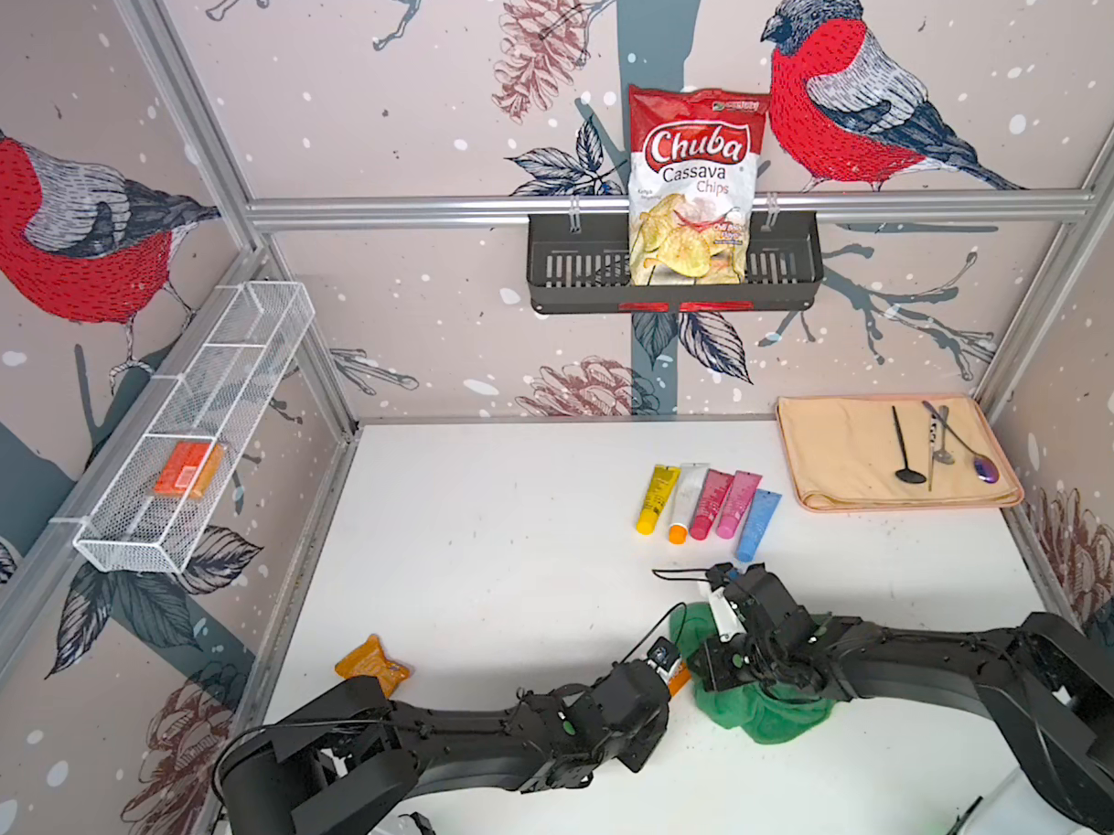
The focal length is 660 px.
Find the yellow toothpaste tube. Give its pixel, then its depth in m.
(663, 481), 1.127 m
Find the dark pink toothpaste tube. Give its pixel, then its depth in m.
(716, 484), 1.124 m
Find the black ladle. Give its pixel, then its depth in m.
(907, 475), 1.135 m
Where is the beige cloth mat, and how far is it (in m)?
(846, 452), 1.196 m
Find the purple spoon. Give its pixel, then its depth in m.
(987, 472), 1.148 m
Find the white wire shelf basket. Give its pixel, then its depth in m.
(250, 338), 0.914 m
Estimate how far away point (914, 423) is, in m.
1.222
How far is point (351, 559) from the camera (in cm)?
105.6
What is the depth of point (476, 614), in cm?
98.6
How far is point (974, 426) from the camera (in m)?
1.217
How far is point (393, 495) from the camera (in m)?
1.117
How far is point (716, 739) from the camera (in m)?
0.868
